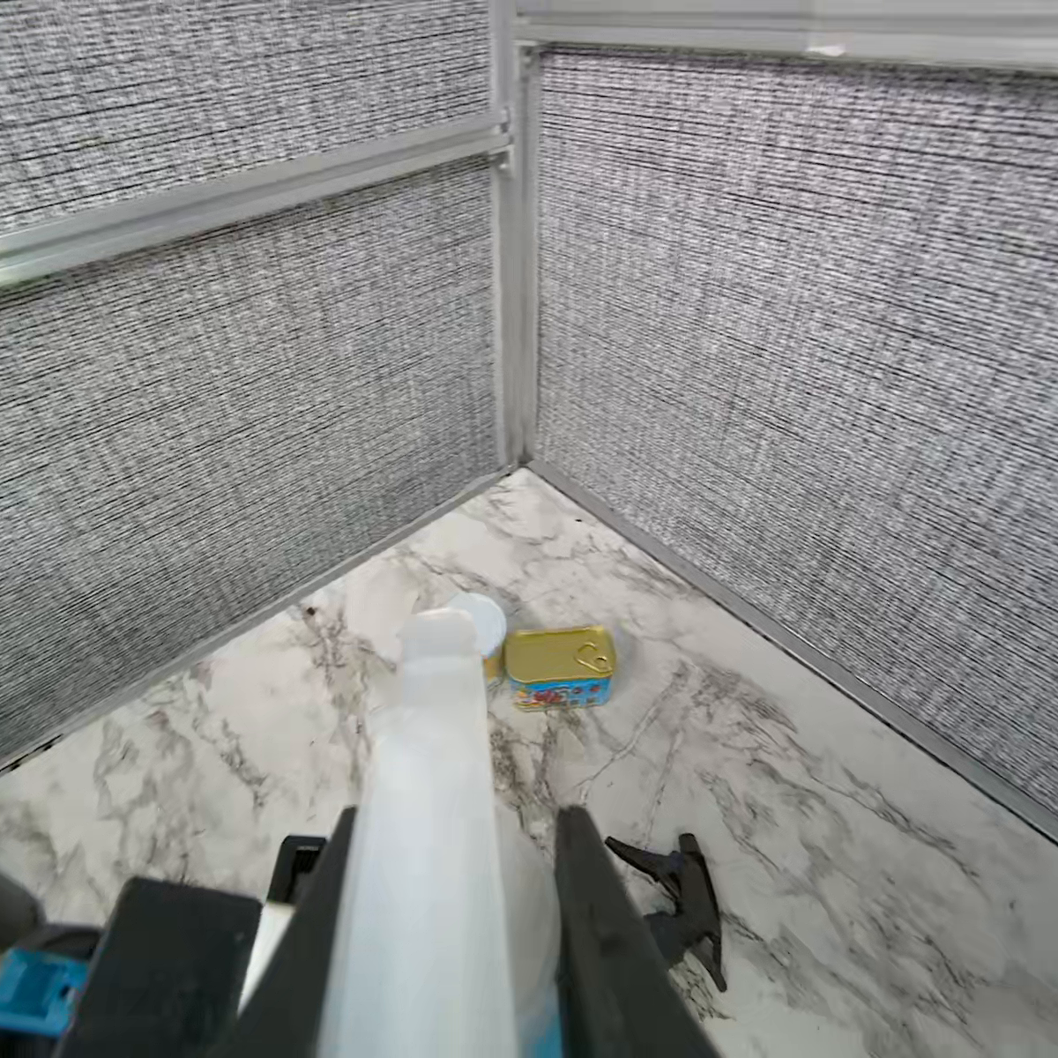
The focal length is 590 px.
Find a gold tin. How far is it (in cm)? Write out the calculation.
Location: (561, 663)
Endpoints: (505, 671), (615, 663)
Apparent size = √((615 - 505)² + (671 - 663)²) = 110 px
Actual size ≈ 10.0 cm
Depth = focal length · actual size / apparent size = 590 · 10.0 / 110 = 53.6 cm
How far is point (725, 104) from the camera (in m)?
0.47
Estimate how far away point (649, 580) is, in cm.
66.7
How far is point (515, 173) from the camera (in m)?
0.64
